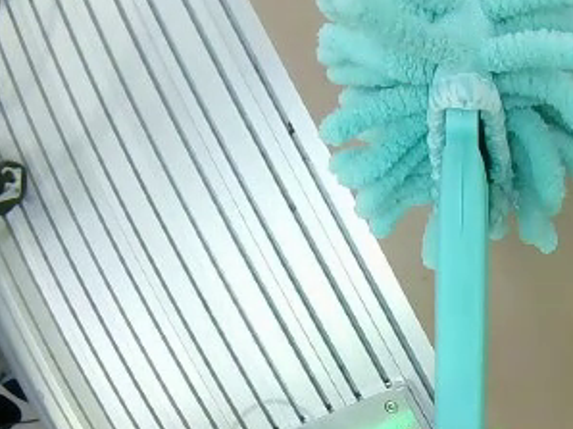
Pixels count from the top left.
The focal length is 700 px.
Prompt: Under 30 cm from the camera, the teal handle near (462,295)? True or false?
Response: true

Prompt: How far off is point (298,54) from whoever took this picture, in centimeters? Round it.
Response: 39 cm

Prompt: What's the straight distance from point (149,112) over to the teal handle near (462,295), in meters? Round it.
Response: 0.52 m

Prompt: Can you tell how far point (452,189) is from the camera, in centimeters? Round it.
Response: 12 cm

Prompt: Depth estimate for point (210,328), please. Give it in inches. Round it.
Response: 24 in

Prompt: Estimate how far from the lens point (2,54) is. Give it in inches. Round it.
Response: 26 in

